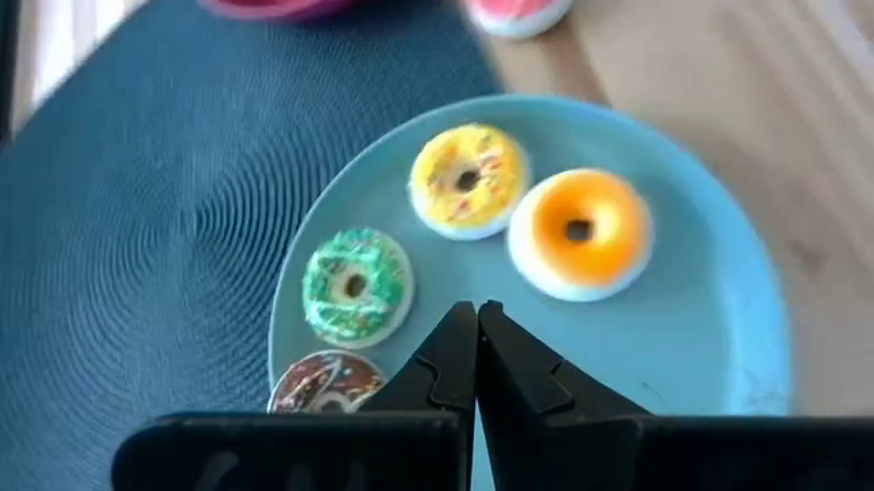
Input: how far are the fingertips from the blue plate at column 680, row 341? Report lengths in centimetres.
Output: 8.9cm
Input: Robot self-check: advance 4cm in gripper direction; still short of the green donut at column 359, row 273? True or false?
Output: true
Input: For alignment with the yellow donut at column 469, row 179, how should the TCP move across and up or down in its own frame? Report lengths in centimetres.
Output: right by 0.1cm; up by 2.1cm
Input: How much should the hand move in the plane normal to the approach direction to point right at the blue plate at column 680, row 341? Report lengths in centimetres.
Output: right by 7.5cm; down by 2.9cm
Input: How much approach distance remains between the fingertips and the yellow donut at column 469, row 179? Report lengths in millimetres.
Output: 82mm
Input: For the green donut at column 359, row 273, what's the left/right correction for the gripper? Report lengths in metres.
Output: left by 0.045m
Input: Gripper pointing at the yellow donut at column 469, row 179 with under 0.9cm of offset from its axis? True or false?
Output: false
